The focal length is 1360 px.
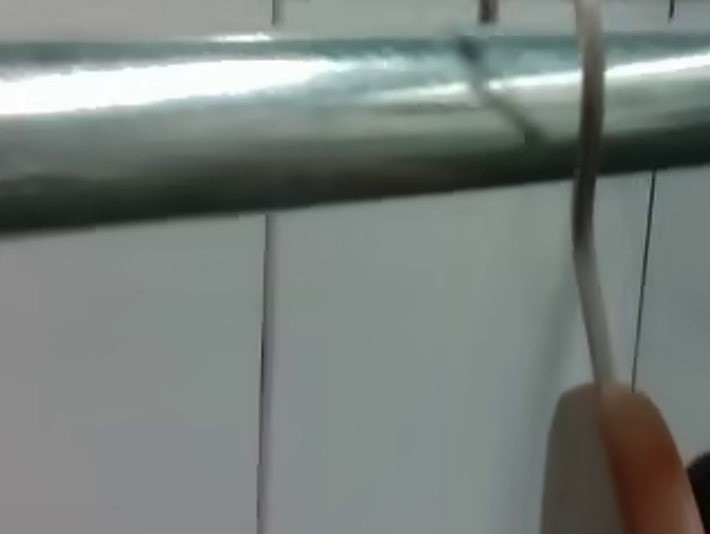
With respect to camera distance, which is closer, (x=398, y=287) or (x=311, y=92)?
(x=311, y=92)

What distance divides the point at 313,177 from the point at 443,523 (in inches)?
38.41

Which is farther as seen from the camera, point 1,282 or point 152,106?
point 1,282

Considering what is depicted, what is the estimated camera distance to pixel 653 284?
117.5 centimetres

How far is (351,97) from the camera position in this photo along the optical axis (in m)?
0.192

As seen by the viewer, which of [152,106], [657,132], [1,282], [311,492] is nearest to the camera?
[152,106]

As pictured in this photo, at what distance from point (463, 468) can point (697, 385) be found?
8.32 inches

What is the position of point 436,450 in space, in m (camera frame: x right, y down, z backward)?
(0.066, 0.149, -1.108)

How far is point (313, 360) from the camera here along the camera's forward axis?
3.341 ft

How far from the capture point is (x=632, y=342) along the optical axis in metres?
1.199

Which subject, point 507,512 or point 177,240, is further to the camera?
point 507,512

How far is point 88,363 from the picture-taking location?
0.942m

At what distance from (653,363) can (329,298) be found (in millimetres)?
340

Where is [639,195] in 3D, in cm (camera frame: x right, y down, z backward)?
(24.0, -6.0, -114.8)

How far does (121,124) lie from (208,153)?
0.012 m

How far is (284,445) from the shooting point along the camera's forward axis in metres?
1.030

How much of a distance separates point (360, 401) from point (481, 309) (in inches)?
4.91

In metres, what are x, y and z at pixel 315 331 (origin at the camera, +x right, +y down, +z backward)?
(-0.029, 0.048, -1.011)

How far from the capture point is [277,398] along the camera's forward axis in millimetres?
1014

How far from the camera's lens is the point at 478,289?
3.548 ft

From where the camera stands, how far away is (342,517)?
1080 mm

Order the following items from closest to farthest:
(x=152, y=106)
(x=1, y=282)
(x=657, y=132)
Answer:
(x=152, y=106) < (x=657, y=132) < (x=1, y=282)

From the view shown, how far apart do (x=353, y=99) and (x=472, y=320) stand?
903 millimetres
